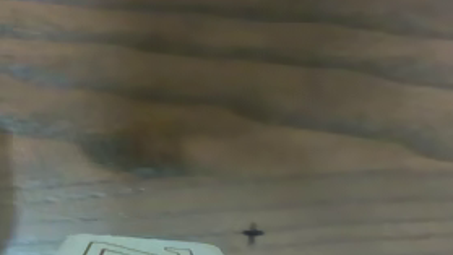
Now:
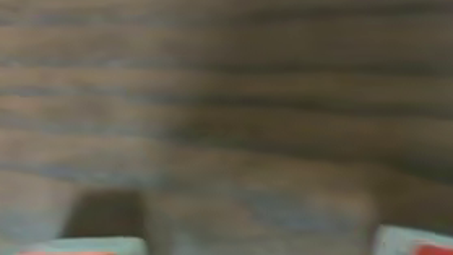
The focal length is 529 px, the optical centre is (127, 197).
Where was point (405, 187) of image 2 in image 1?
[242, 131]
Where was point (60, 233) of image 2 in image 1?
out of view
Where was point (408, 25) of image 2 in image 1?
out of view
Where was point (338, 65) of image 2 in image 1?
[181, 5]
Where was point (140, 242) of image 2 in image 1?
out of view
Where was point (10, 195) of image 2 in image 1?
out of view
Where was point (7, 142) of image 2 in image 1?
out of view
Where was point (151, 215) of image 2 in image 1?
out of view
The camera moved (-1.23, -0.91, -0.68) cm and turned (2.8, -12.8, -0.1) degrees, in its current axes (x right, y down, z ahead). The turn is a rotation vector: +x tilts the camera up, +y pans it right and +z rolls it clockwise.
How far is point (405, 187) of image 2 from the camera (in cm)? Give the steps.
Same point in image 1: (242, 131)
Lens distortion: small
Without the rotation = (242, 131) rotated by (-2.8, 12.8, 0.1) degrees = (374, 153)
Parallax in y = 153 - 187 = -34 px
Pixels from centre = 153 - 197 = -44 px
Depth = (focal length * move down - pixels from centre * move ahead) / parallax = (529 * (-0.91) - (-44) * (-0.68)) / (-34) = (-481.39 - 29.92) / (-34) = -511.31 / (-34) = 15.0 cm
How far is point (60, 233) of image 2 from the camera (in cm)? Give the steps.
Same point in image 1: out of view, so can't triangulate
Estimated depth ≈ 17.1 cm
